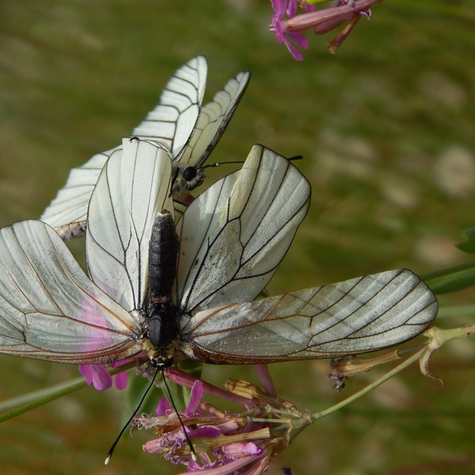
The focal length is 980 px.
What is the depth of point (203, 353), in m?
0.117
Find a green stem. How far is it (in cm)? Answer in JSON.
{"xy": [370, 387], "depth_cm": 10.6}
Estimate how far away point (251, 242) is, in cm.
11.9
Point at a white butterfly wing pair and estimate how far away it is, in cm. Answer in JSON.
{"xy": [211, 275], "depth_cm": 12.1}
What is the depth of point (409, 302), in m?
0.105
